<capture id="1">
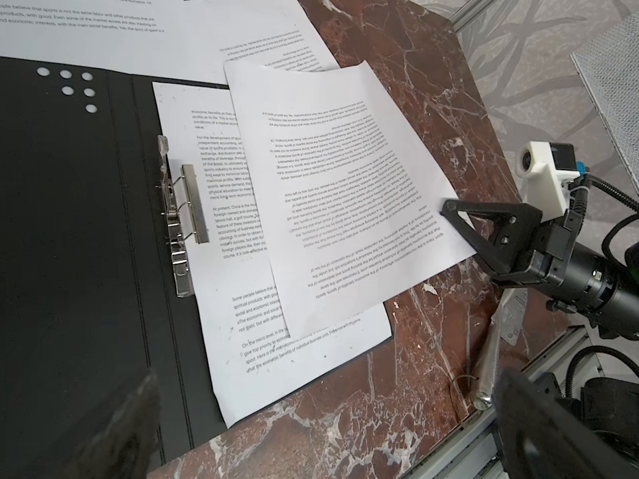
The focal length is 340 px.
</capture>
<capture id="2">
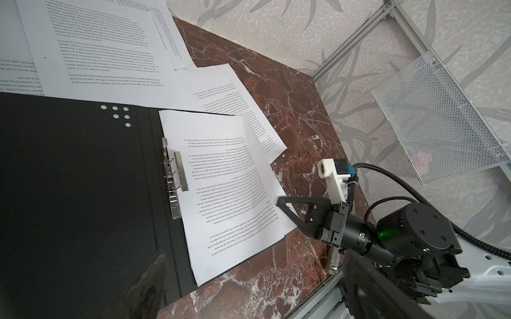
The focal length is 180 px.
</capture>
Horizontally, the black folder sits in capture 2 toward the left.
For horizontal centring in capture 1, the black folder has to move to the right.
